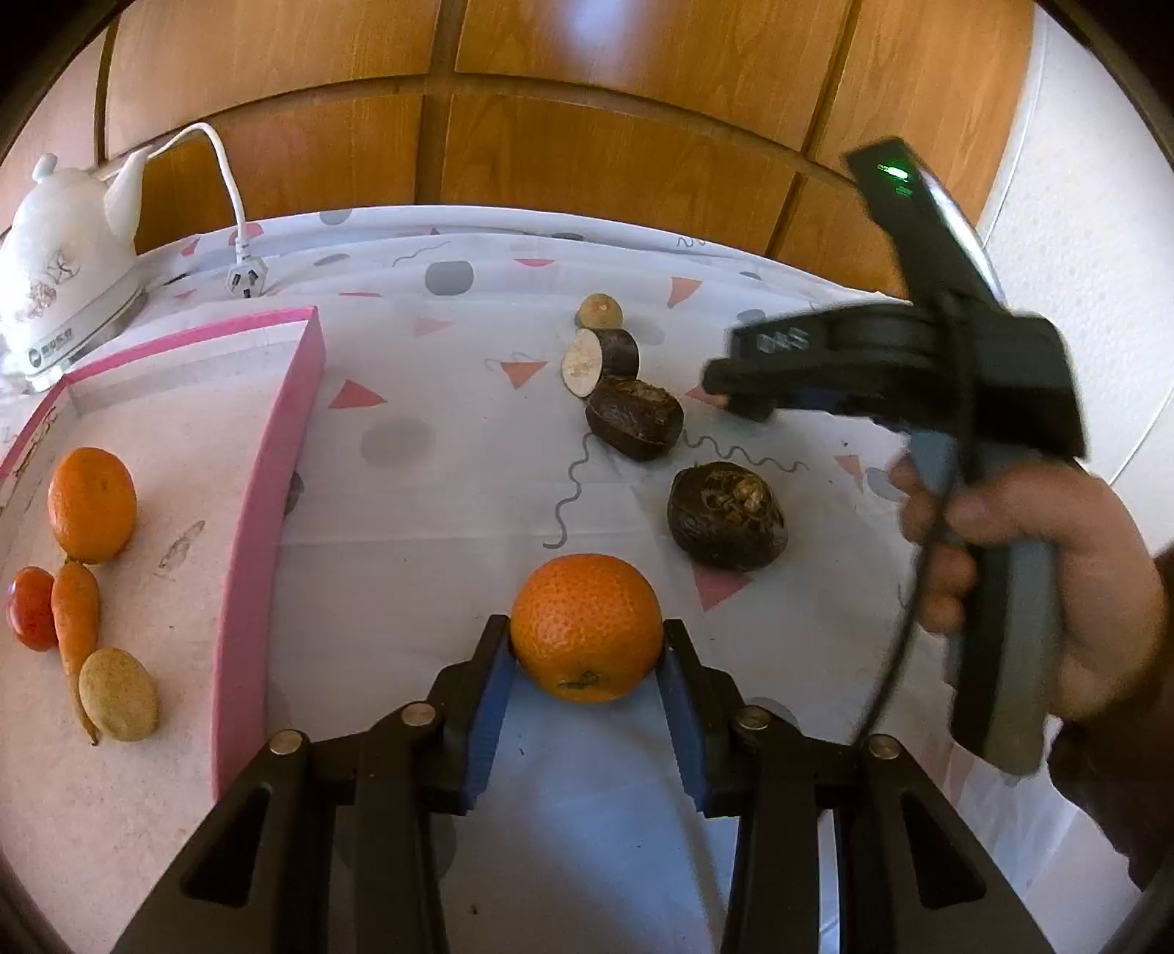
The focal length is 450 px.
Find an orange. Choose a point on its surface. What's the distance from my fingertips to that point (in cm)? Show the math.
Where the fingertips would meet: at (582, 628), depth ~ 13.1 cm
Orange: at (585, 627), depth ~ 9.9 cm
Forward = object depth - fingertip depth = 9.9 - 13.1 = -3.2 cm
Right of the fingertips ~ 0.1 cm
Down from the fingertips ~ -0.9 cm
Distance = sqrt(forward**2 + right**2 + down**2) = sqrt((-3.2)**2 + 0.1**2 + (-0.9)**2) = 3.3 cm
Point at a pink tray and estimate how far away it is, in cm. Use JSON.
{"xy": [268, 470], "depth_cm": 11.1}
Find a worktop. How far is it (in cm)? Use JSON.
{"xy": [439, 470], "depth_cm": 15.9}
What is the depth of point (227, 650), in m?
0.071
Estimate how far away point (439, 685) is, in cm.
8.9
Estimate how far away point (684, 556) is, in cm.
15.6
